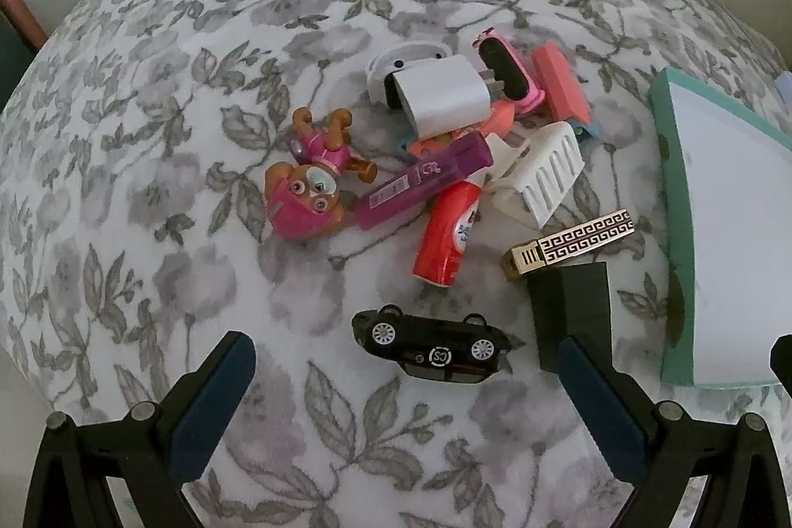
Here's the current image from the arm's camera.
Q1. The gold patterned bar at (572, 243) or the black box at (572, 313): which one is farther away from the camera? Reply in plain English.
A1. In this photo, of the gold patterned bar at (572, 243) and the black box at (572, 313), the more distant one is the gold patterned bar.

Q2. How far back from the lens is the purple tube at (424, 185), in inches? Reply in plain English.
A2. From the viewpoint of this photo, the purple tube at (424, 185) is 6.7 inches away.

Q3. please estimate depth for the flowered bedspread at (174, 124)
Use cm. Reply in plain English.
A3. The distance from the camera to the flowered bedspread at (174, 124) is 22.8 centimetres.

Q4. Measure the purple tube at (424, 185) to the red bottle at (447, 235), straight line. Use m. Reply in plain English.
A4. The straight-line distance between the purple tube at (424, 185) and the red bottle at (447, 235) is 0.026 metres.

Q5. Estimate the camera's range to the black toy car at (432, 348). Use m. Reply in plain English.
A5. The black toy car at (432, 348) lies at roughly 0.150 metres from the camera.

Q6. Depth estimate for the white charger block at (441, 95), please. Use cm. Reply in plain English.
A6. From the lens, the white charger block at (441, 95) is about 17.1 centimetres away.

